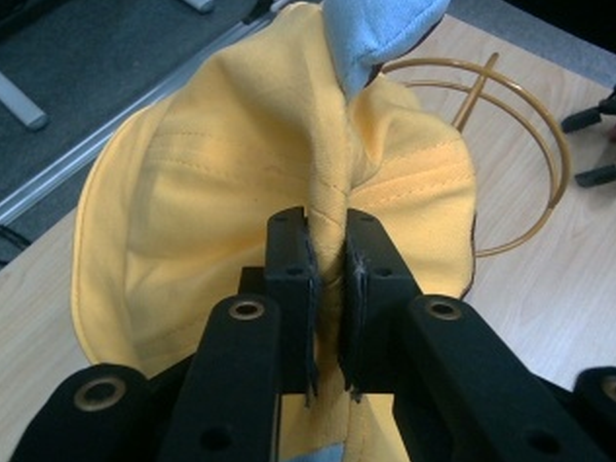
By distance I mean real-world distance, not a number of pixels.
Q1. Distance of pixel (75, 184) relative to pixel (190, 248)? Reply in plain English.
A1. Around 49.1in.

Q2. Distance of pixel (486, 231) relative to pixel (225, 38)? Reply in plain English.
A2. Around 51.2in.

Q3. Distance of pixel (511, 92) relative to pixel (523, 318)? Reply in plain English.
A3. Around 12.6in.

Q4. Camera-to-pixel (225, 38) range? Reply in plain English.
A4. Looks like 58.3in.

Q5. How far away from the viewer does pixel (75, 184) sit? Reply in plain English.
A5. Estimated at 47.2in.

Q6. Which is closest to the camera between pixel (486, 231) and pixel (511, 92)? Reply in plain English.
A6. Pixel (486, 231) sits closer.

